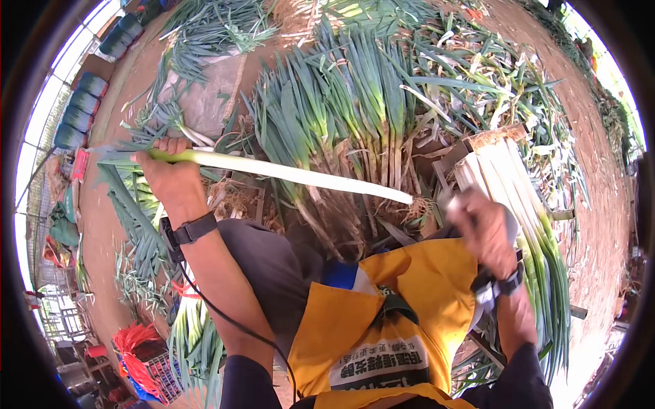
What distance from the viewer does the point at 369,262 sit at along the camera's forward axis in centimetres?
49.7

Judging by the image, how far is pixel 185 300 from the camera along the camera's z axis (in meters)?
0.47

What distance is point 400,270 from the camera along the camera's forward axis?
490mm

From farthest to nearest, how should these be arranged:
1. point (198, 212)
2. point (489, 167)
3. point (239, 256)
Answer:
1. point (489, 167)
2. point (239, 256)
3. point (198, 212)

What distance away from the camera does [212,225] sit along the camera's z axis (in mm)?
244

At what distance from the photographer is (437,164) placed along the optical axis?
1.933 ft

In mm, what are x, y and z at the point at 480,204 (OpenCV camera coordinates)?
(200, -1, 231)

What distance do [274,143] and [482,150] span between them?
68.9cm

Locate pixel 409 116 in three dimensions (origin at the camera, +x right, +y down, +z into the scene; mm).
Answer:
(316, -356, 745)

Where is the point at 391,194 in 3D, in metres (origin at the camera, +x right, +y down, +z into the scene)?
(0.104, -0.019, 0.352)

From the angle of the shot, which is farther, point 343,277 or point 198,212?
point 343,277

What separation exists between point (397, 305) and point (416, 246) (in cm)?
16.7

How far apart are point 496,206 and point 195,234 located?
1.311 feet

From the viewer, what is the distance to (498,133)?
1.421 feet

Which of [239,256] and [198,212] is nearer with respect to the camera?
[198,212]

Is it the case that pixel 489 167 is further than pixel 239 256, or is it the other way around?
pixel 489 167

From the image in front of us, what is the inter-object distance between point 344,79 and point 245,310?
816 millimetres

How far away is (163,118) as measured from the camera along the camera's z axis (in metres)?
0.89

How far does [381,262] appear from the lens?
1.692 feet

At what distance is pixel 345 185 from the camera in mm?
318

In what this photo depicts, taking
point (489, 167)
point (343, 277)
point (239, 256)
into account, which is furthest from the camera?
point (343, 277)

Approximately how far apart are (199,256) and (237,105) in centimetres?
90.6

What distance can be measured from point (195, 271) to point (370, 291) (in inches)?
13.25
